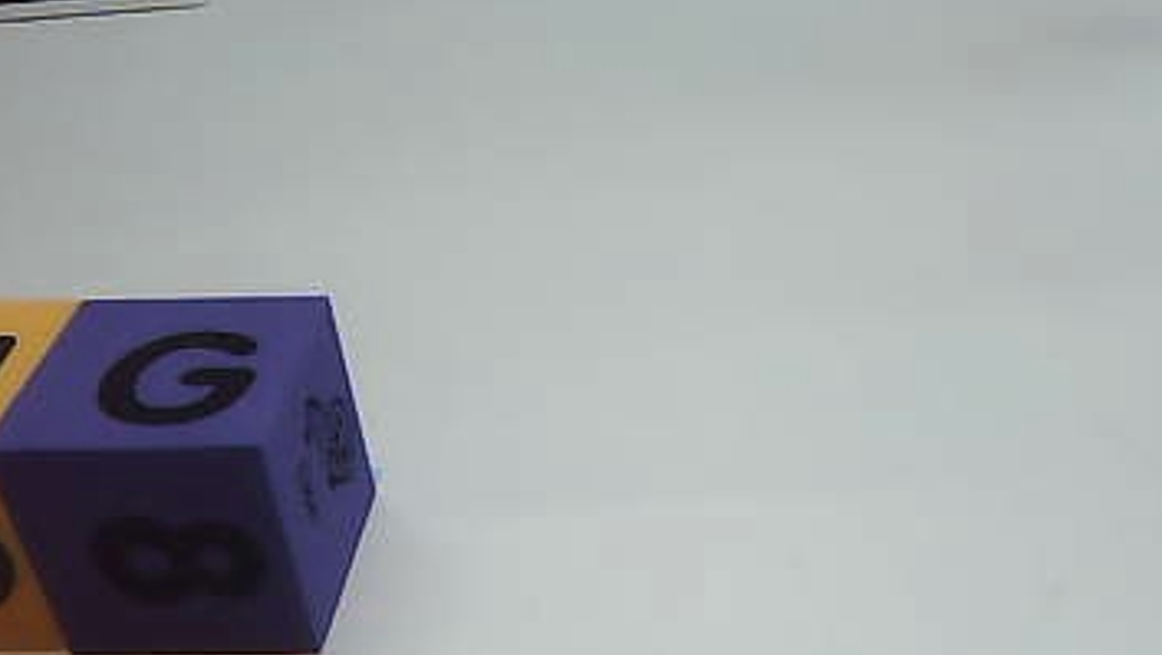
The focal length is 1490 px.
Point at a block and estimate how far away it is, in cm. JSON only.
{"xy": [179, 459], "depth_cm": 26.7}
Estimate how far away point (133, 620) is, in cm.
29.3
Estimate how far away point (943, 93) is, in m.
0.48
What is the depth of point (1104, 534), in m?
0.31
